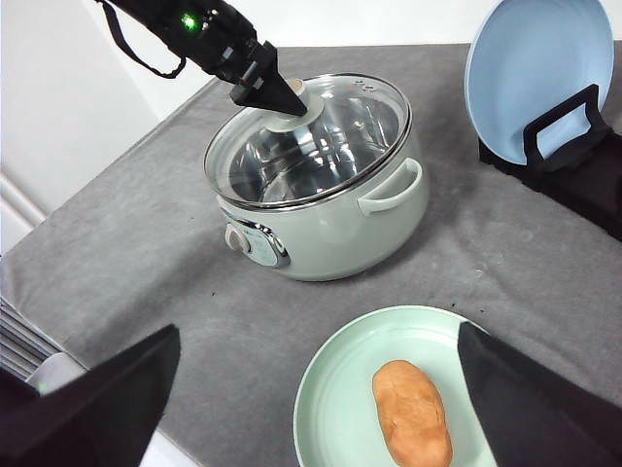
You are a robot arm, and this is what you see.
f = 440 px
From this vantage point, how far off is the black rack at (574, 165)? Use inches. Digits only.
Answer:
20.0
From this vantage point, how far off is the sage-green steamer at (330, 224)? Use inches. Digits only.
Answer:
17.1
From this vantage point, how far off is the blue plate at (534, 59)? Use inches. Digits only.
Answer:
20.0
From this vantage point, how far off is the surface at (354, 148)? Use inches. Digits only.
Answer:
22.7
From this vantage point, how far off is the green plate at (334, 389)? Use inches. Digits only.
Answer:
16.5
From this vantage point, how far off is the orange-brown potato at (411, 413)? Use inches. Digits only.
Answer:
13.3
